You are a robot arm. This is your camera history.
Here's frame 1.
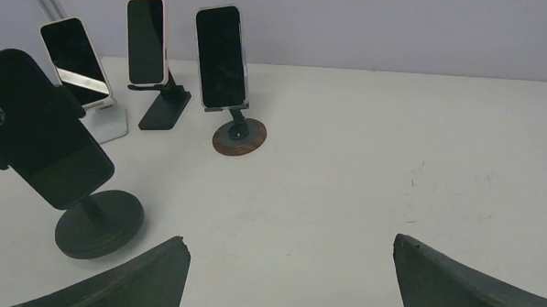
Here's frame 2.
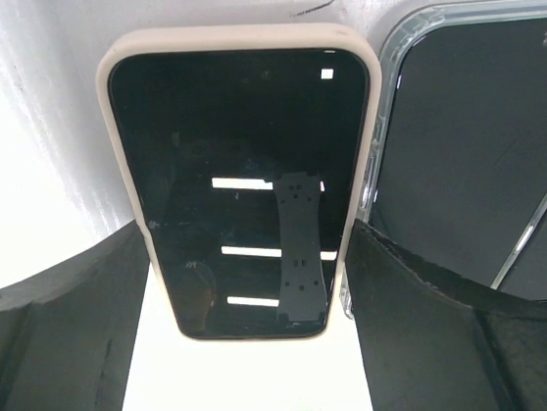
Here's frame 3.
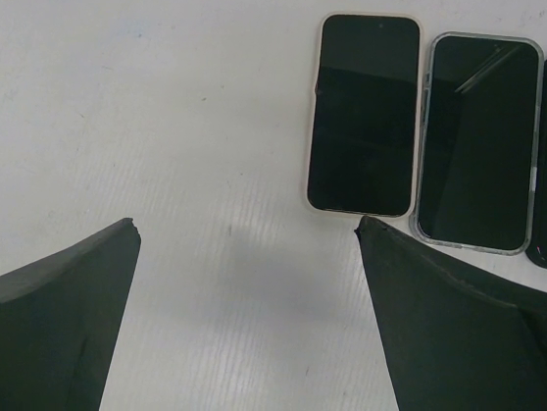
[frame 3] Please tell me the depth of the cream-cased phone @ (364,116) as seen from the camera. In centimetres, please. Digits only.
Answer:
27.0
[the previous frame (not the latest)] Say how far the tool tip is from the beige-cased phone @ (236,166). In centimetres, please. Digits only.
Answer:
4.0
